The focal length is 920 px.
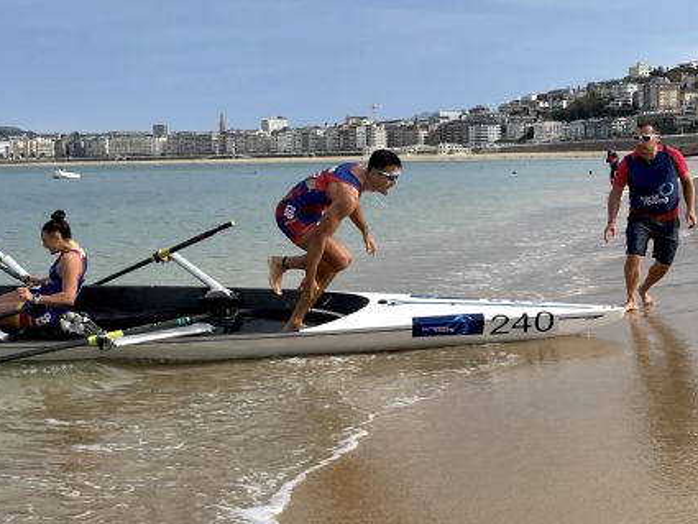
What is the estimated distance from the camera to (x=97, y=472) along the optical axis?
429cm

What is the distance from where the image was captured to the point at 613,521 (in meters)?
3.40

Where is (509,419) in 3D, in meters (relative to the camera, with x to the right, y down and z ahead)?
(0.83, 0.82, 4.86)

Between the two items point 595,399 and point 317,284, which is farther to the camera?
point 317,284

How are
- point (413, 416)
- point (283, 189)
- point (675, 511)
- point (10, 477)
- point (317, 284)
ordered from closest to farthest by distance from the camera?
point (675, 511), point (10, 477), point (413, 416), point (317, 284), point (283, 189)

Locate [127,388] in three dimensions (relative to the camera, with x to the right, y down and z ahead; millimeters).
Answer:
(-1498, 856, 6157)

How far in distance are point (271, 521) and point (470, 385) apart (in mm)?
2403

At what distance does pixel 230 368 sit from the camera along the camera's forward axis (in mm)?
6609

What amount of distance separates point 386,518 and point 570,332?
12.4 ft

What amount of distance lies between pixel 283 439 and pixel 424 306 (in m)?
2.50

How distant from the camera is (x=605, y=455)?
4162mm

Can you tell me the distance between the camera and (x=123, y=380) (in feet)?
21.0

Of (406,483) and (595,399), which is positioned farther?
(595,399)

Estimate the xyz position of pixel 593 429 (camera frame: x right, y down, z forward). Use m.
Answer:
(1.19, 0.82, 4.59)

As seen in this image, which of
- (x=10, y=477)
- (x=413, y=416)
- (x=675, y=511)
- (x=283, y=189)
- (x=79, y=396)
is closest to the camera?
(x=675, y=511)

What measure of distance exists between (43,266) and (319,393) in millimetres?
11772

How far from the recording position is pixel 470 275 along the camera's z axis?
12235 mm

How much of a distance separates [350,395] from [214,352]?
1.50 metres

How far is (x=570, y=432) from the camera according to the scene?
4.55 metres

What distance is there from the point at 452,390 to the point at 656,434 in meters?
1.44

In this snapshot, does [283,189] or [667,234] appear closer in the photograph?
[667,234]

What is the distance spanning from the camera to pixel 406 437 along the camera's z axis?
4.63 metres

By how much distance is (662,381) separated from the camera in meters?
5.51
